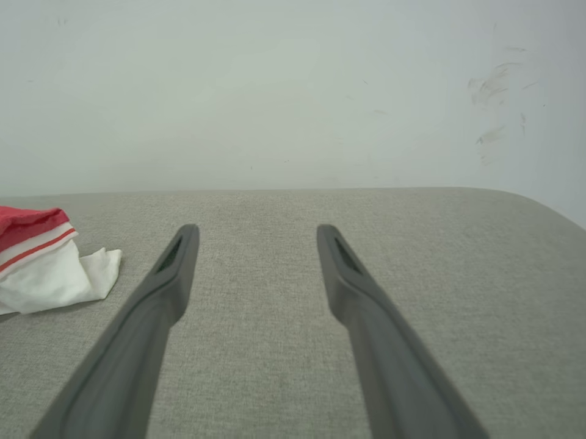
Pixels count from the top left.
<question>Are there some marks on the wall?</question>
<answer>Yes, some faint smudges.</answer>
<question>Depth check: which is nearer the camera, the spot at (x=217, y=384) or the spot at (x=138, y=108)?</question>
<answer>The spot at (x=217, y=384).</answer>
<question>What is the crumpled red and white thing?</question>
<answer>It looks like a piece of cloth with a red and white pattern.</answer>
<question>dist the pale wall @ (x=255, y=91) to the spot at (x=24, y=246)? Answer in inches. No need to be exact. Don't use digits.</question>
<answer>Seventeen inches.</answer>
<question>Tell me the distance from the viewpoint to the pale wall @ (x=255, y=91). Answer in inches. No need to be exact. Don't use digits.</question>
<answer>Twenty-one inches.</answer>
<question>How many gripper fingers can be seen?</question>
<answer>Two.</answer>
